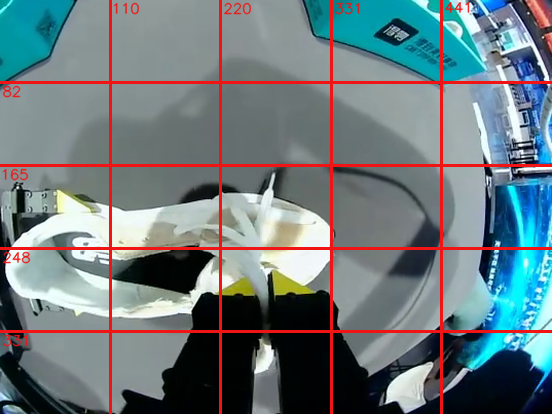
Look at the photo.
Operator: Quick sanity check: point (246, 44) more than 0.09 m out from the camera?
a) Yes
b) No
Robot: a)
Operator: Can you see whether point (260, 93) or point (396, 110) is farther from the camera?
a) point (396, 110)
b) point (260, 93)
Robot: a)
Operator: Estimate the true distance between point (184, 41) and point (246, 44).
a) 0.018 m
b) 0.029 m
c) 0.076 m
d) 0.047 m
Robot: c)
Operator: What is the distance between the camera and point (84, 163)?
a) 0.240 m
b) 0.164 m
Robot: b)
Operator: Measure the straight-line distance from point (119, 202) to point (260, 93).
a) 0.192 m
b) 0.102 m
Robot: a)
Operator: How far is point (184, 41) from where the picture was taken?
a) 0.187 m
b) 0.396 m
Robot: a)
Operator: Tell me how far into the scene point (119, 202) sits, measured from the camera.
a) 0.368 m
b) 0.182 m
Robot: b)
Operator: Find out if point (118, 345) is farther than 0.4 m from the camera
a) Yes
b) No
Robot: b)
